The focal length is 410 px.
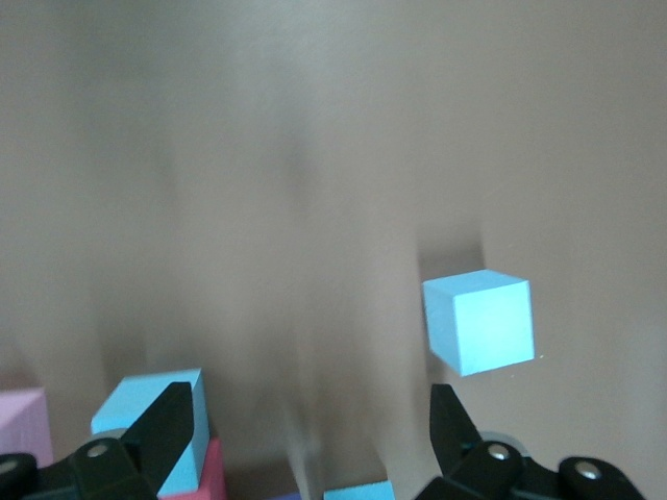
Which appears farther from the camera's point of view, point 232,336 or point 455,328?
point 232,336

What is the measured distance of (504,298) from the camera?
292 millimetres

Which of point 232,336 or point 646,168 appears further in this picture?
point 646,168

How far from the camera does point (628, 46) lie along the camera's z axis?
1.157 ft

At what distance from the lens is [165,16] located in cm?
28.6

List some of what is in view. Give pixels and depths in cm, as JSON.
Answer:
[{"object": "loose light blue block", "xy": [479, 321], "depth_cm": 29.1}]

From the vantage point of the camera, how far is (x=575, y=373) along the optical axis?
1.251 feet

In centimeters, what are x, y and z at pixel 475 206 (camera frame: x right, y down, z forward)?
(11.9, -4.1, 34.4)

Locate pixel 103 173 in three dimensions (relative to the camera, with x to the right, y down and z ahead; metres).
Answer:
(-0.169, -0.059, 0.291)

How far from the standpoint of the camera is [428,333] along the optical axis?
13.65 inches

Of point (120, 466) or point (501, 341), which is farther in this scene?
point (501, 341)

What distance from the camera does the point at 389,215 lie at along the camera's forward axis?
1.088 feet

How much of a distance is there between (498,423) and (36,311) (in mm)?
395

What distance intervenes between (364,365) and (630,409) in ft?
0.918

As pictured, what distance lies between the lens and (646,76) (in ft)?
1.179

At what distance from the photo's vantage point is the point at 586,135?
355 millimetres

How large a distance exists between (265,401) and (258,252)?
0.123 meters

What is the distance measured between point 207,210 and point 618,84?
1.215 feet
